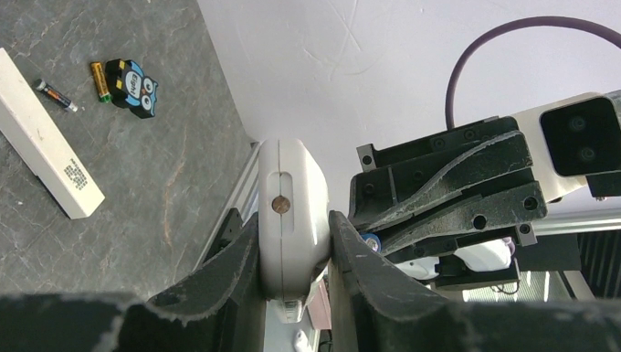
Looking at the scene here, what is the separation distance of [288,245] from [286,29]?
657 mm

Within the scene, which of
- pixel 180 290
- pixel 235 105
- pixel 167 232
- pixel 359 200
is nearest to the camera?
pixel 180 290

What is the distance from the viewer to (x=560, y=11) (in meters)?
0.634

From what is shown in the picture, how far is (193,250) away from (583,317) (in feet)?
1.857

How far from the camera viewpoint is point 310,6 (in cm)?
67.6

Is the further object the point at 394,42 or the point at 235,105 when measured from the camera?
the point at 235,105

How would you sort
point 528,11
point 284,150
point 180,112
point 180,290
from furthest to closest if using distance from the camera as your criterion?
point 528,11
point 180,112
point 284,150
point 180,290

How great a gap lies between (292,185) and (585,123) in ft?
0.654

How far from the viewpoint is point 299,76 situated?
744 mm

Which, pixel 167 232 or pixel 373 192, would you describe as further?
pixel 167 232

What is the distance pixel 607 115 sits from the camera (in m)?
0.215

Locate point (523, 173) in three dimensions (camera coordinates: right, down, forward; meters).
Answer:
(0.120, -0.002, 0.224)

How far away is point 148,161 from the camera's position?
1.590 feet

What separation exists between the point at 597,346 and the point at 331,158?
2.675 feet

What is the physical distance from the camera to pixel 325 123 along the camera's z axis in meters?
0.799

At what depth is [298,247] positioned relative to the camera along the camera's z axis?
10.6 cm

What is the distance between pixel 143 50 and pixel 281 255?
1.579 ft

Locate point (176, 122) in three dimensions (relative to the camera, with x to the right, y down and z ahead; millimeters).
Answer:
(-191, -77, 556)

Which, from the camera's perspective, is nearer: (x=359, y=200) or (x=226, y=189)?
(x=359, y=200)

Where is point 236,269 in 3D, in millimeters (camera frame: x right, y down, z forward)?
(-17, 21, 88)

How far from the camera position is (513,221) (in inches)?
8.67

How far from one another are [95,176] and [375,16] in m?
0.512

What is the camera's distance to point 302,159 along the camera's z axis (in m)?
0.117
